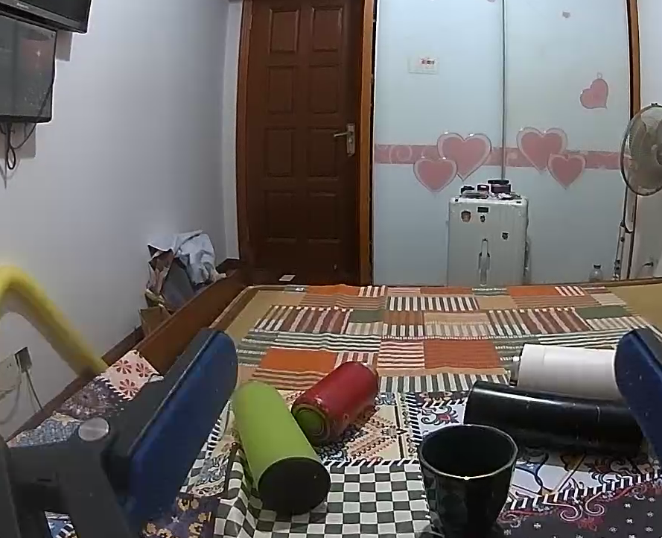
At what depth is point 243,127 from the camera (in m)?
3.005

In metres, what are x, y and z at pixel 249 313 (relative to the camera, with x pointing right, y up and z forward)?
(-0.258, -0.142, 1.431)

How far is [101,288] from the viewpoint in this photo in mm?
1702

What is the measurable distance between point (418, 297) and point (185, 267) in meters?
1.141

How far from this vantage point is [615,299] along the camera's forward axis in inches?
53.39

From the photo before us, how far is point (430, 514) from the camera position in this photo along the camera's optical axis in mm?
329

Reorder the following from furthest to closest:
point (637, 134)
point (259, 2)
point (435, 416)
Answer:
point (259, 2)
point (637, 134)
point (435, 416)

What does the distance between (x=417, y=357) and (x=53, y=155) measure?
4.380 ft

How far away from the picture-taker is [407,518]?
359 mm

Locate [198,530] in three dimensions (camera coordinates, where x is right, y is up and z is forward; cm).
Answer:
(-12.5, -22.7, 34.0)

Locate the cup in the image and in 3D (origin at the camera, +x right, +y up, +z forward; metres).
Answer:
(468, 478), at (0.087, -0.149, 0.285)

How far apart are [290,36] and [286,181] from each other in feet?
3.261

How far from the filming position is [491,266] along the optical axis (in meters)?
2.005

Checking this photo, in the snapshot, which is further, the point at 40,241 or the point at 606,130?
the point at 606,130

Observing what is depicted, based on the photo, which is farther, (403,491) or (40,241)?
(40,241)

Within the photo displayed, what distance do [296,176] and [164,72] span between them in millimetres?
1211

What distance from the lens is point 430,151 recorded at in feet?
7.562

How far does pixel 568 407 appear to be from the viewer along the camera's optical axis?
400mm
